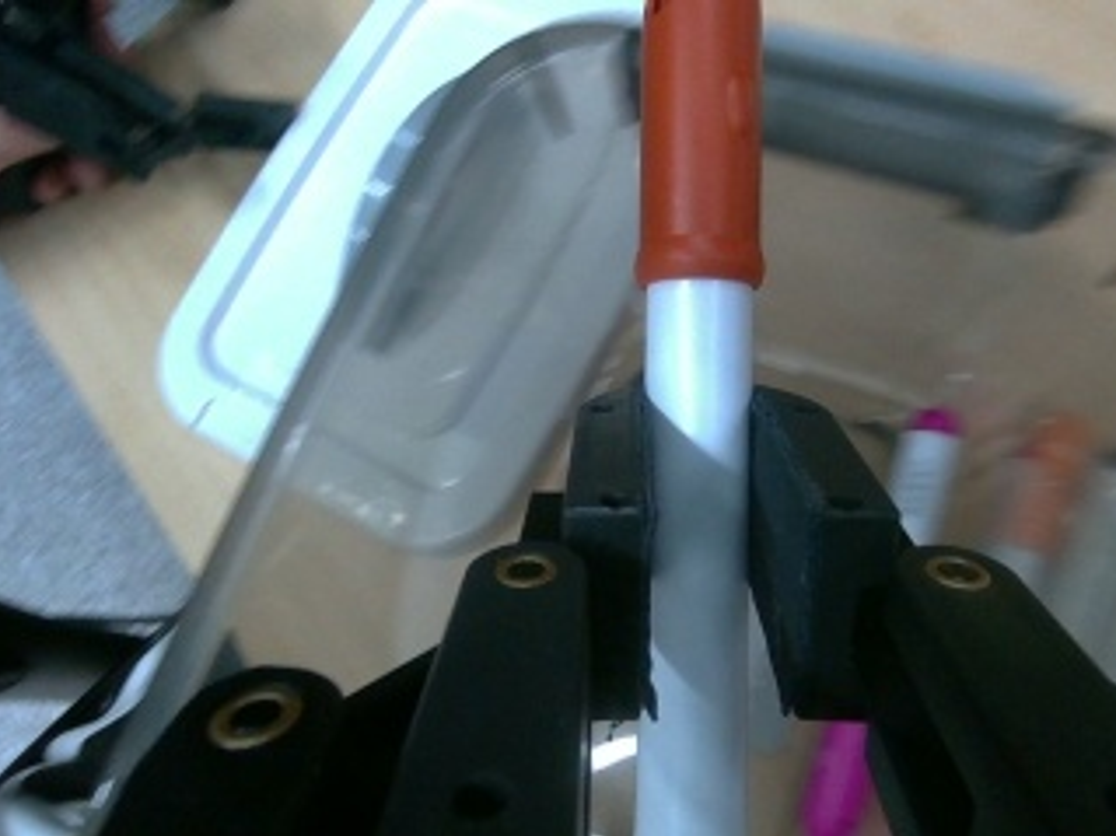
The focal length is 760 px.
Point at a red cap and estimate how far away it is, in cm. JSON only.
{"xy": [697, 141], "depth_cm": 10.1}
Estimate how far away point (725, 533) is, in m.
0.09
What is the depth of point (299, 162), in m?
0.32
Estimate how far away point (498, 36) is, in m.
0.32
